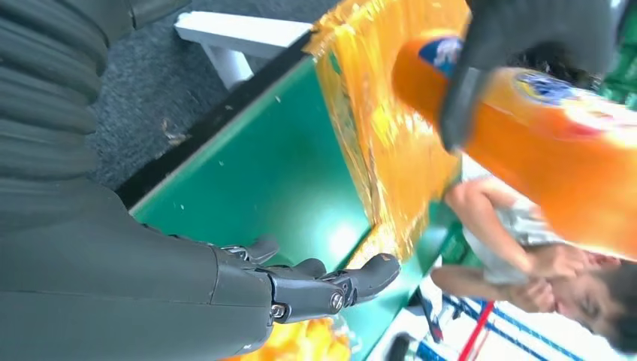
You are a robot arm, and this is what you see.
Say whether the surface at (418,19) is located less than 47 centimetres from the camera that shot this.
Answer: yes
